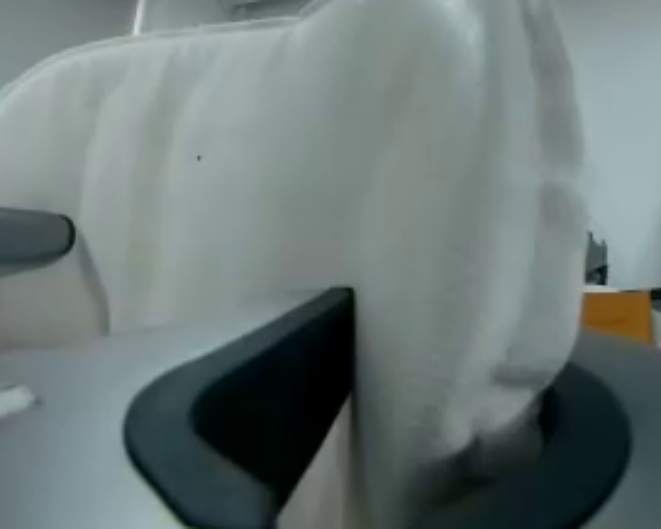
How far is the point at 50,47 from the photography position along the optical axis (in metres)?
2.029

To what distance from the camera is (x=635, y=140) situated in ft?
6.512

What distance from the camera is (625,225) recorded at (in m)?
2.187

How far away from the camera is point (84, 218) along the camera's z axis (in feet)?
0.607

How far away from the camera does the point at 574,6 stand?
1.859m

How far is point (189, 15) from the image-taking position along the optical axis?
8.823 feet

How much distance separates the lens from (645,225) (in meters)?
2.123

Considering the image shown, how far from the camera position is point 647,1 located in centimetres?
160.1

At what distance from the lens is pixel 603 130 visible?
2.064 meters
